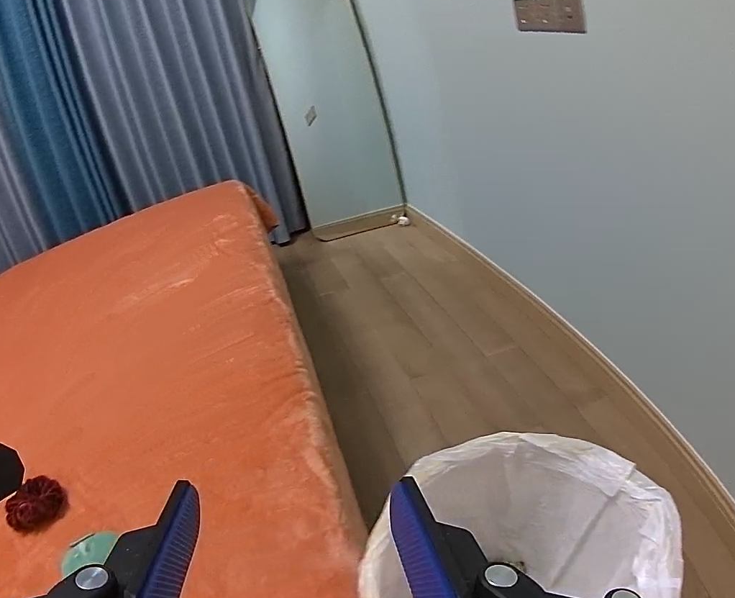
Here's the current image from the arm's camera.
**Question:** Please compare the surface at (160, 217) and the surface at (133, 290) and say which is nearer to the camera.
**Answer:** the surface at (133, 290)

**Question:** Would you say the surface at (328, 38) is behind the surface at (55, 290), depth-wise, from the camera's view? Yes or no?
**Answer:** yes

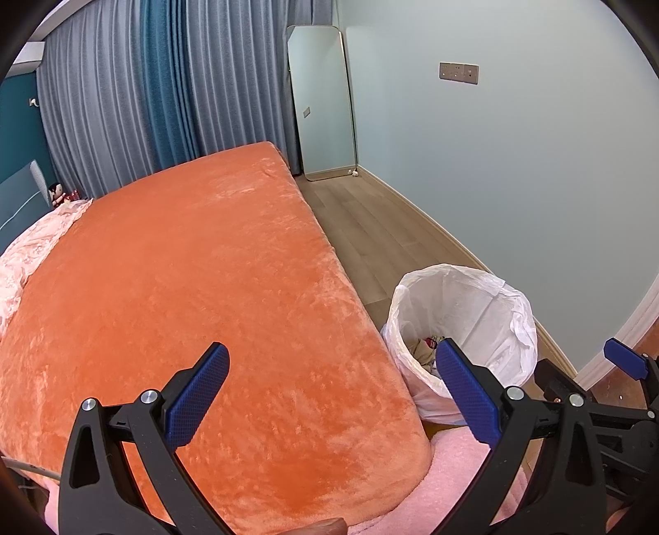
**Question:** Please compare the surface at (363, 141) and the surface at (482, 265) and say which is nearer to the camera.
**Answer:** the surface at (482, 265)

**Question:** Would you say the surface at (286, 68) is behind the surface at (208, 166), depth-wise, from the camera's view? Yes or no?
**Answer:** yes

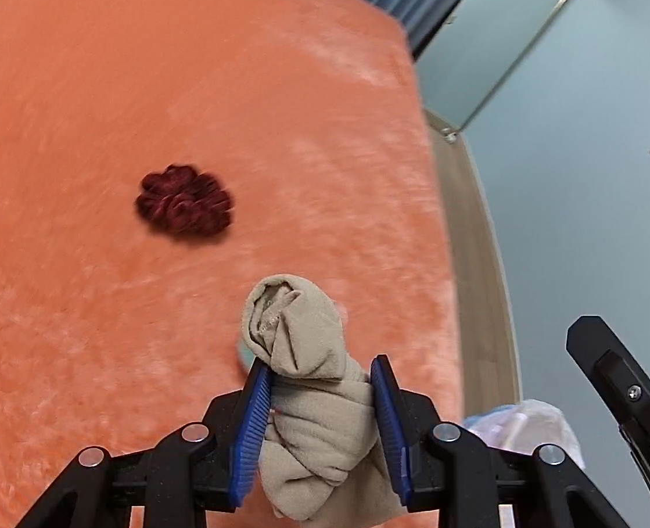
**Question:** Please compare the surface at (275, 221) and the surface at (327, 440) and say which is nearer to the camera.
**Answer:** the surface at (327, 440)

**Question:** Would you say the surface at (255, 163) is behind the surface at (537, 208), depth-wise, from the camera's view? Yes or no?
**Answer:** no

